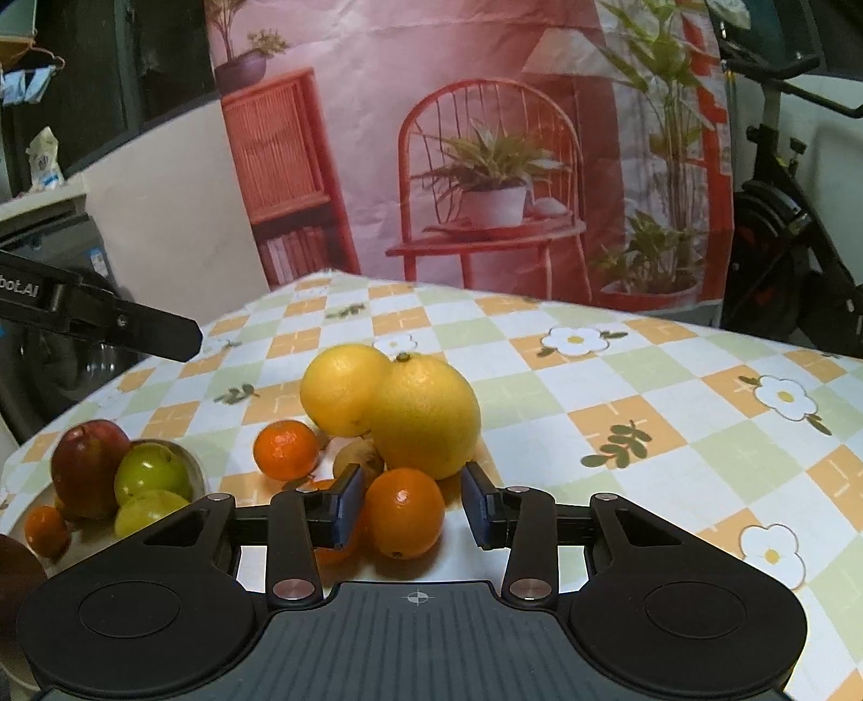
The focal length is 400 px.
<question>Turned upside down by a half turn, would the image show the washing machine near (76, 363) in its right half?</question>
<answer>yes</answer>
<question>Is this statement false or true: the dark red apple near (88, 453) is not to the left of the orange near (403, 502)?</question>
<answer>false</answer>
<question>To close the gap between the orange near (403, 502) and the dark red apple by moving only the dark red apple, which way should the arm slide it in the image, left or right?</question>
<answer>right</answer>
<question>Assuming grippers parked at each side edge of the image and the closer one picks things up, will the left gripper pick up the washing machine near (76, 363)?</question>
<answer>yes</answer>
